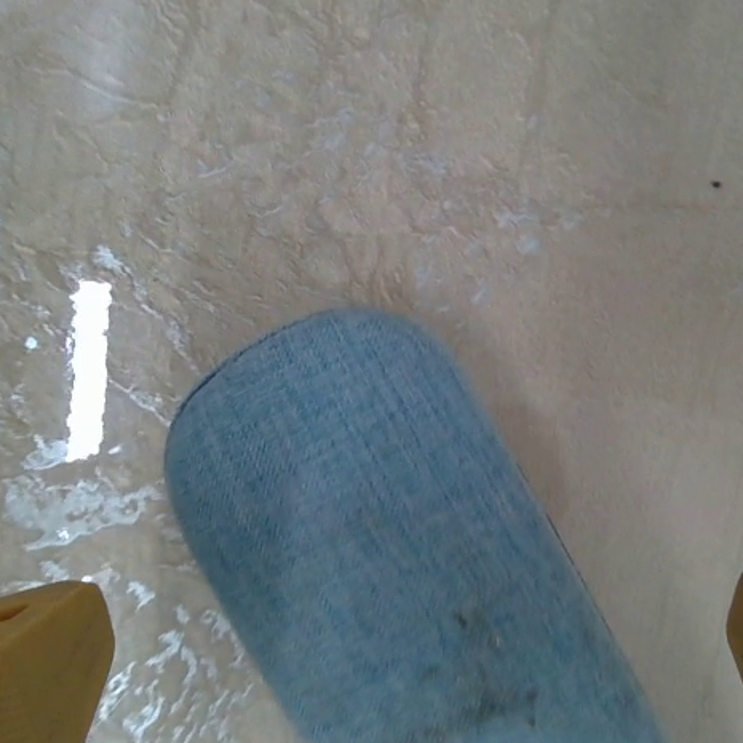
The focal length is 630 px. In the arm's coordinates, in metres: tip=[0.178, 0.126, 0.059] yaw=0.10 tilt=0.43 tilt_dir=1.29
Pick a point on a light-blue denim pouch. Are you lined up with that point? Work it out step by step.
Light-blue denim pouch: at (384, 556)
Going straight down, the gripper lands at: (402, 578)
Error right in the image ≈ -0.004 m
Error up in the image ≈ 0.003 m
Image right, in the arm's axes = (cos(yaw), sin(yaw)) = (cos(0.10), sin(0.10)) = (0.995, 0.100)
Image up, in the arm's axes = (-sin(yaw), cos(yaw)) = (-0.100, 0.995)
Move = error right × image right + error up × image up = -0.004 × (0.995, 0.100) + 0.003 × (-0.100, 0.995) = (-0.004, 0.003) m
Target = tip + move = (0.178, 0.126) + (-0.004, 0.003) = (0.174, 0.129) m
Distance to move = √((-0.004)² + 0.003²) = 0.005 m
Lined up (within 0.02 m)? 0.005 < 0.02, so yes
